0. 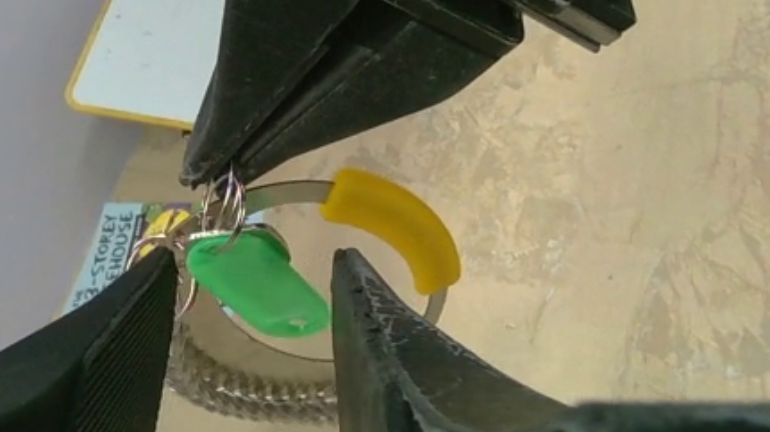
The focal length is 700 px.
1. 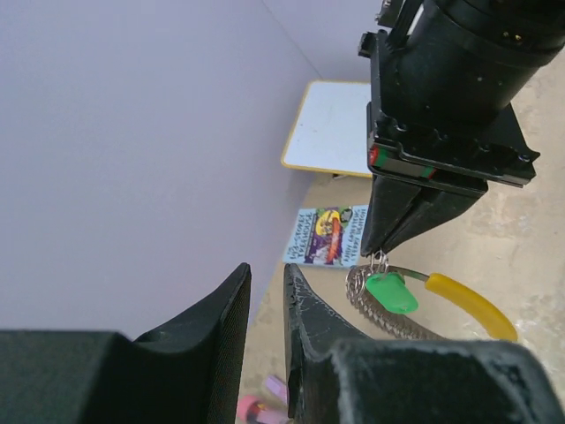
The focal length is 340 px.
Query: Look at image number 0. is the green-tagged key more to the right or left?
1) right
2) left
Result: 2
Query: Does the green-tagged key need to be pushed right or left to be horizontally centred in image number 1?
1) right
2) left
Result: 2
